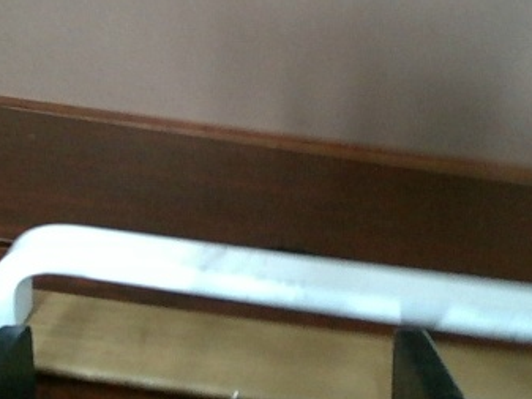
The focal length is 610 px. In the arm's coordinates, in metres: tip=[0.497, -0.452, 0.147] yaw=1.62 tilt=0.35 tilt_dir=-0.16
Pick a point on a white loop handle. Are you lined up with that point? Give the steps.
White loop handle: at (469, 305)
Where the gripper would land: (212, 360)
Offset right in the picture ~ 0.065 m
Offset up in the picture ~ 0.020 m
Picture right, in the arm's axes = (cos(yaw), sin(yaw)) = (cos(1.62), sin(1.62)) = (-0.049, 0.999)
Picture up, in the arm's axes = (-sin(yaw), cos(yaw)) = (-0.999, -0.049)
Move = offset right * picture right + offset up * picture up = 0.065 * (-0.049, 0.999) + 0.020 * (-0.999, -0.049) = (-0.023, 0.064) m
New position = tip + move = (0.497, -0.452) + (-0.023, 0.064) = (0.474, -0.388) m
Distance to move = sqrt((-0.023)**2 + 0.064**2) = 0.068 m
Lined up (within 0.02 m)? 0.068 >= 0.02, so no
